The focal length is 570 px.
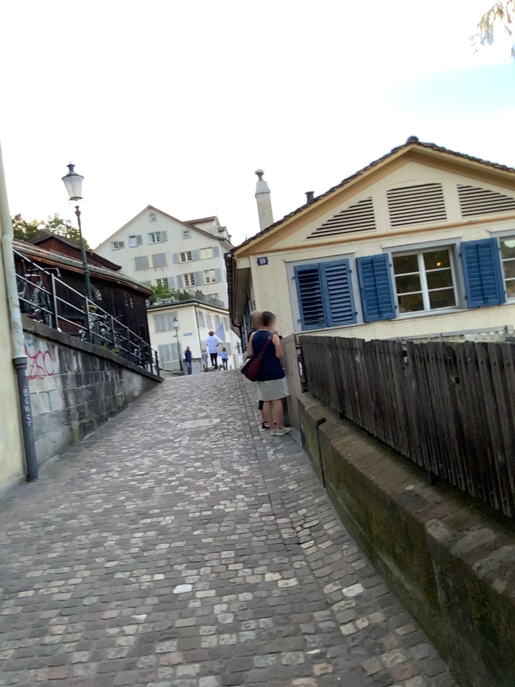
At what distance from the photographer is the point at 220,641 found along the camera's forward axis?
8.62 ft

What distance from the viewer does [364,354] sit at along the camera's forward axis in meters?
3.31

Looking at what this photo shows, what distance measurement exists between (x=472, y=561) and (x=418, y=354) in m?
0.87

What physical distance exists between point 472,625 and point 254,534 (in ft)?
7.21

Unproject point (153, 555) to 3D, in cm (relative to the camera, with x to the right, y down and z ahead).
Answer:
(-68, 143, 371)

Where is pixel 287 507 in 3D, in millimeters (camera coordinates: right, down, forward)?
(237, 1319, 4383)

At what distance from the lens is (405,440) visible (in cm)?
286

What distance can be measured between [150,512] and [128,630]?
71.4 inches

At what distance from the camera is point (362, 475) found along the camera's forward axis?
10.2ft

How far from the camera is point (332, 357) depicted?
13.7 feet

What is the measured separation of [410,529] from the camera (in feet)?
8.03

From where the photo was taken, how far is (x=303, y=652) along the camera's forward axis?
97.9 inches

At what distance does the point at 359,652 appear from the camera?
243 cm

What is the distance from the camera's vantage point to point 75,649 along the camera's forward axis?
2682mm

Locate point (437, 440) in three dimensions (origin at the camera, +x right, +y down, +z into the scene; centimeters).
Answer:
(76, 44, 239)

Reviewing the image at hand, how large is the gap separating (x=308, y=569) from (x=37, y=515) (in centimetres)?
266
